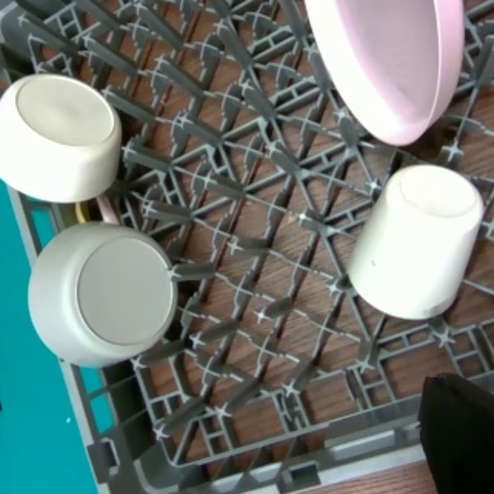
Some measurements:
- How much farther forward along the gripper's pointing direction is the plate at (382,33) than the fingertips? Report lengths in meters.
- 0.286 m.
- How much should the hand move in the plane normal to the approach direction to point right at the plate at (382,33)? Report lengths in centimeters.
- Right by 11.6 cm / up by 4.3 cm.
